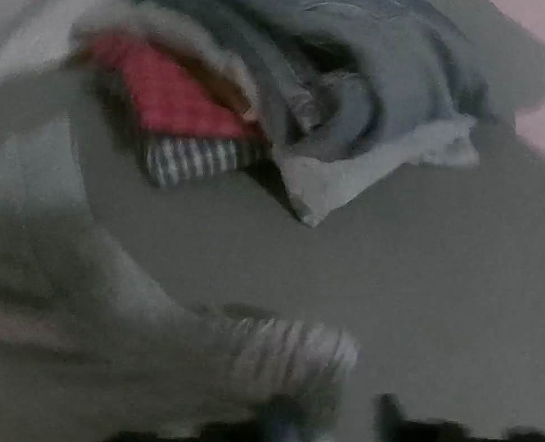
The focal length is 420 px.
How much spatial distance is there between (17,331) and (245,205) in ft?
0.53

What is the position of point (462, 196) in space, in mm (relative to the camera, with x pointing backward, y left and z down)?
(-305, -147, -23)

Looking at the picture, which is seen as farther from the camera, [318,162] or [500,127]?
[500,127]

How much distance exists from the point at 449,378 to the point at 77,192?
261 millimetres

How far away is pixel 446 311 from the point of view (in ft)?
0.72

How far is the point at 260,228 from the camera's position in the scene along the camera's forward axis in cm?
26.0

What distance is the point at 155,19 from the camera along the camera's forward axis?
0.28 meters

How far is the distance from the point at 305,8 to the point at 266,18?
2.4cm

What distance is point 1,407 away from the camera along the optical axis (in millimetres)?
154

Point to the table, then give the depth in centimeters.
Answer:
[468, 275], 24.4 centimeters

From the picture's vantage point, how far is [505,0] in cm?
33.8

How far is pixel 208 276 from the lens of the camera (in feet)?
0.75

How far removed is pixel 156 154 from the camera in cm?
27.2

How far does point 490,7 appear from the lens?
354 millimetres

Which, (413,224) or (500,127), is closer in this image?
(413,224)

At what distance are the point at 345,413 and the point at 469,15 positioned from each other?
0.41m

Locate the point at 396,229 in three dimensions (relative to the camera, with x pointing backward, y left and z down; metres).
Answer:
(-0.269, -0.082, 0.004)

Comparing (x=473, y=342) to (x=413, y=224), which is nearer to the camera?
(x=473, y=342)
